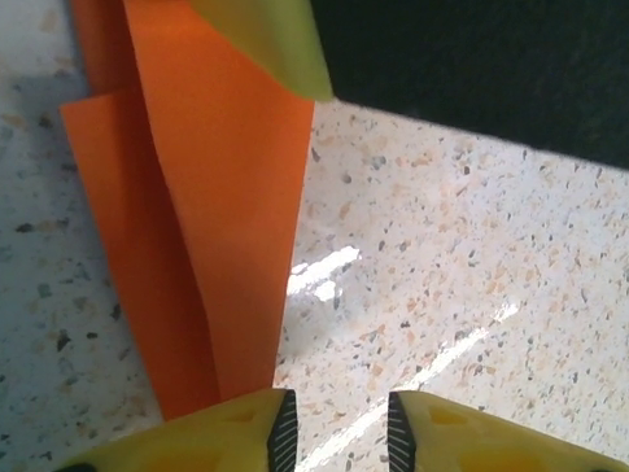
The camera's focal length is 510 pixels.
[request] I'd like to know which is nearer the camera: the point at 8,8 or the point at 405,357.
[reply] The point at 8,8
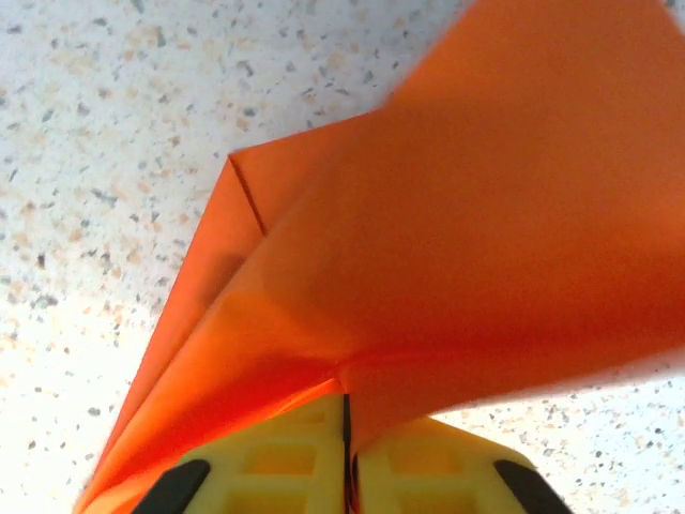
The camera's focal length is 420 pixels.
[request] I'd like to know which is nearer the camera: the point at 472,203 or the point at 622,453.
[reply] The point at 472,203
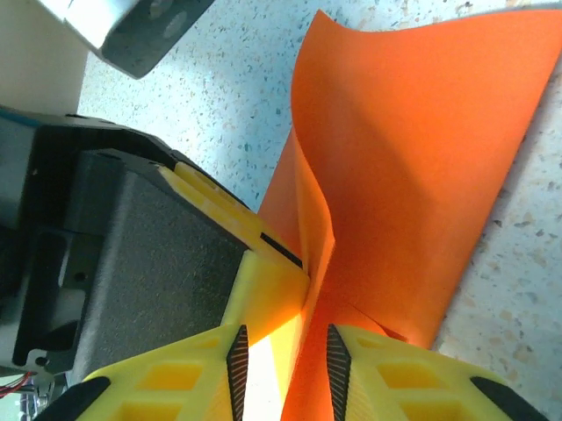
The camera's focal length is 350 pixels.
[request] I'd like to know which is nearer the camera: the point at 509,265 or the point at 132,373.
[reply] The point at 132,373
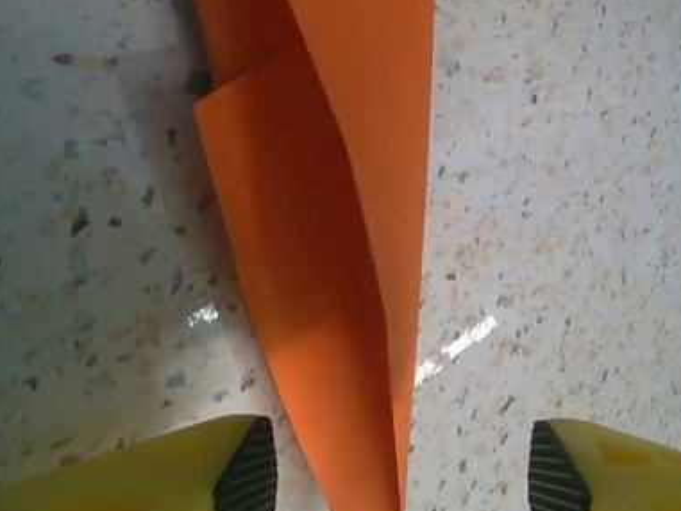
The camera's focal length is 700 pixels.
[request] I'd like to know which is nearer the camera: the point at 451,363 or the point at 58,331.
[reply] The point at 58,331
